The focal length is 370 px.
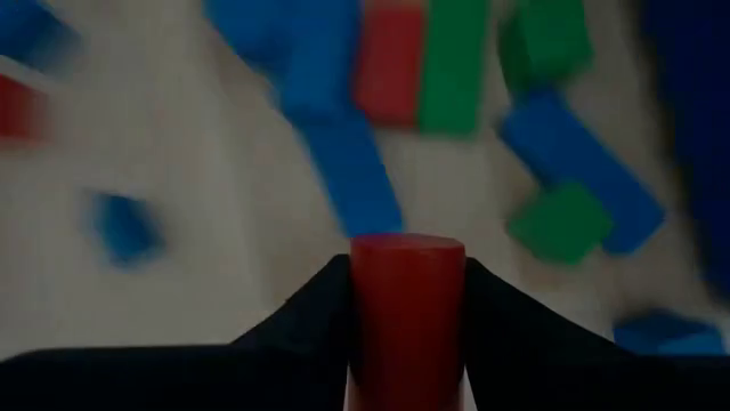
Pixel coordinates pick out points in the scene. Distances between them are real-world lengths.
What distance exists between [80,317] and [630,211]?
11.11 inches

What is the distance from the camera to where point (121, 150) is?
0.195 meters

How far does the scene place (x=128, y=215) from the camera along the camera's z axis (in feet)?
0.592

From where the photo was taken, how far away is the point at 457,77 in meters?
0.184

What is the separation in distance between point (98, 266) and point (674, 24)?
0.305 m

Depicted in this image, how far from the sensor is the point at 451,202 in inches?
7.71

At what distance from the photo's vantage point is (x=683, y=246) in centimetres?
19.6

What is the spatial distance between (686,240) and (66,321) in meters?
0.328

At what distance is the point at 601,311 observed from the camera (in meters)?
0.193

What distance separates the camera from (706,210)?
18.2cm

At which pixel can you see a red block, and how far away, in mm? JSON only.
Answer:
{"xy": [407, 290], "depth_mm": 79}

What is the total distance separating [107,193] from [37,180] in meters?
0.038

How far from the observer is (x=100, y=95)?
196 millimetres

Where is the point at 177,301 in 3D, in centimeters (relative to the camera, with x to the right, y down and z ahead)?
(-9.9, 4.9, 19.1)

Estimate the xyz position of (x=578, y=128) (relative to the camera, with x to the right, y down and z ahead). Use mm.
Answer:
(103, -38, 180)
